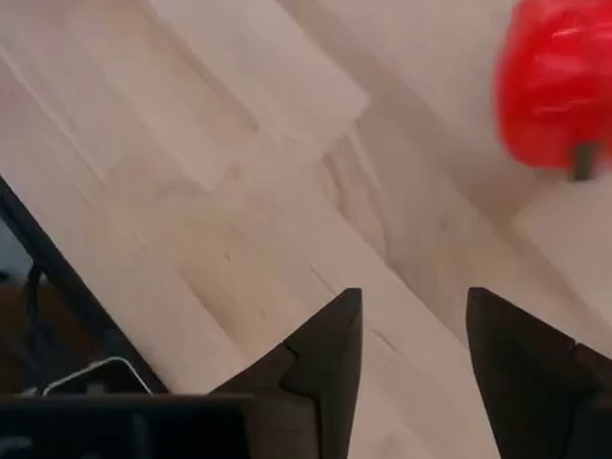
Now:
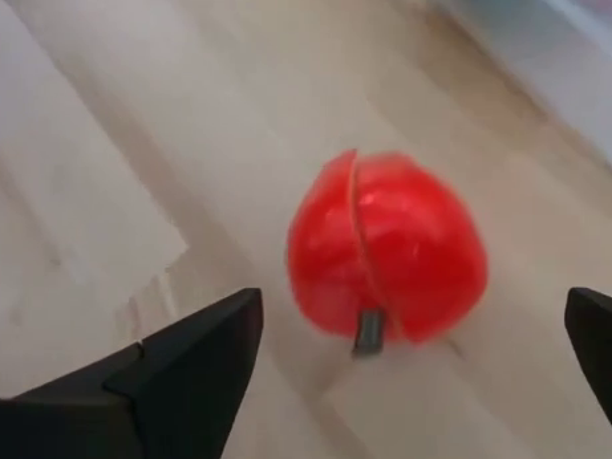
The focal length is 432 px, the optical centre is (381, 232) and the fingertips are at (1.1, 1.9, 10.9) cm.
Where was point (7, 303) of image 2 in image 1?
[225, 162]
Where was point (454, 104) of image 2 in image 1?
out of view
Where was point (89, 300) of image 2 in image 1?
[290, 157]
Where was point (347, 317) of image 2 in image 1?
[561, 152]
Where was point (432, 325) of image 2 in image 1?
out of view
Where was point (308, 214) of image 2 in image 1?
[520, 57]
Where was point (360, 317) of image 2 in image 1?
[576, 151]
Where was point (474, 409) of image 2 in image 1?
out of view
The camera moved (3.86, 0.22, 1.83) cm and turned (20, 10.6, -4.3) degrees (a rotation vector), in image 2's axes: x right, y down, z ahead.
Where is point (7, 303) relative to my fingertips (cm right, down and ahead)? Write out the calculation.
Match in image 1: (225, 162)
Lens distortion: small
Corrected for the turn = (225, 162) rotated by (-20, -10.6, 4.3) degrees = (127, 299)
Disparity in x = 127 - 7 = 120 px
Pixels from centre = 127 - 381 = -254 px
Depth = (focal length * move right - pixels from centre * move ahead) / disparity = (432 * 3.86 - (-254) * 1.83) / 120 = (1667.52 - (-464.82)) / 120 = 2132.34 / 120 = 17.8 cm
Right of the camera ~ -15.6 cm
Down from the camera ~ 2.9 cm
Offset = (right, down, depth) - fingertips = (-15.6, 2.9, 17.8) - (1.1, 1.9, 10.9) = (-16.7, 1.0, 6.9) cm
Between the fingers? no
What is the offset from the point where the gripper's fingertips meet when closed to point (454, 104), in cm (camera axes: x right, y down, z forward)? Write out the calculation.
Match in image 1: out of view, so can't triangulate
Estimated depth ~ 17.1 cm
Right of the camera = (x - centre x) * depth / focal length = (454 - 381) * 17.1 / 432 = 2.9 cm
Down from the camera = (y - centre y) * depth / focal length = (104 - 232) * 17.1 / 432 = -5.1 cm
Offset = (right, down, depth) - fingertips = (2.9, -5.1, 17.1) - (1.1, 1.9, 10.9) = (1.8, -7.0, 6.2) cm
Between the fingers? no
